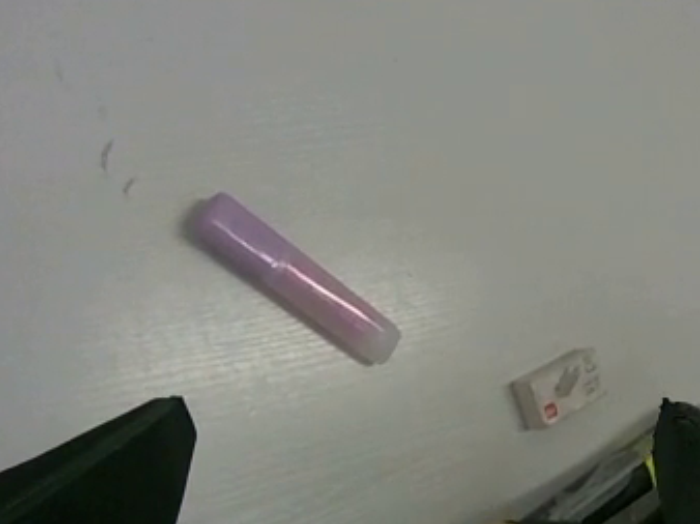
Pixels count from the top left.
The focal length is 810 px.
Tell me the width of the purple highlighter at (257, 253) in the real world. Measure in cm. 2.4 cm
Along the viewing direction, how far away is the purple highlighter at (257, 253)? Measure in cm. 38.4 cm
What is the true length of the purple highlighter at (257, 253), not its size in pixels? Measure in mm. 119 mm
